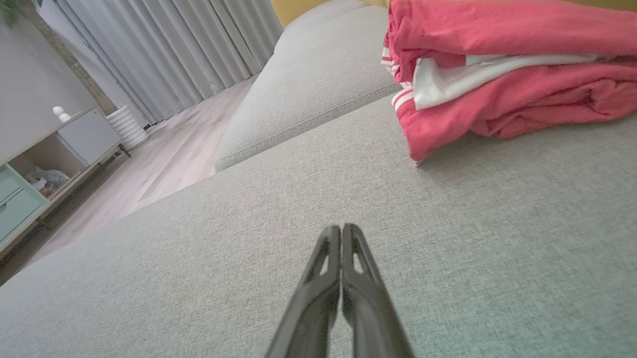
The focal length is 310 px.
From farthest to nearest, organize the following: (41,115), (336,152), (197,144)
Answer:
(41,115)
(197,144)
(336,152)

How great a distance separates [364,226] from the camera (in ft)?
0.671

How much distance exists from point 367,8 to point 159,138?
2396 mm

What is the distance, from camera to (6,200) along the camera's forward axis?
6.053 feet

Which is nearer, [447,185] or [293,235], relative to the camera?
[447,185]

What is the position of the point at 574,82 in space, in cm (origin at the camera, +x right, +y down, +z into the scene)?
(15.4, -5.9, 18.2)

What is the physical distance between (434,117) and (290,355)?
18.9 centimetres

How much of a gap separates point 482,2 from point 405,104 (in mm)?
114

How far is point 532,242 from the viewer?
14.8 centimetres

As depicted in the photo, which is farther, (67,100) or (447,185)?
(67,100)

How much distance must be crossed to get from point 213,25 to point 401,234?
3.745 m

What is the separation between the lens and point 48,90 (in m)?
2.812

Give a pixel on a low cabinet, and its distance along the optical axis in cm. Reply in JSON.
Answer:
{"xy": [0, 197], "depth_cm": 183.0}

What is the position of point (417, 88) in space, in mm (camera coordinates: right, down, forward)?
(67, -61, 216)

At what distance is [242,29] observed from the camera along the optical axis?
3.410 metres

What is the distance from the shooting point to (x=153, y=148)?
2774 millimetres

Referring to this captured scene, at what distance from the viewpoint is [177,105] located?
12.356ft

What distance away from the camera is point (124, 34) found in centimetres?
341.9

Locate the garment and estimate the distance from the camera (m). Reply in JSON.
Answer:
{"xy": [541, 63], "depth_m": 0.198}
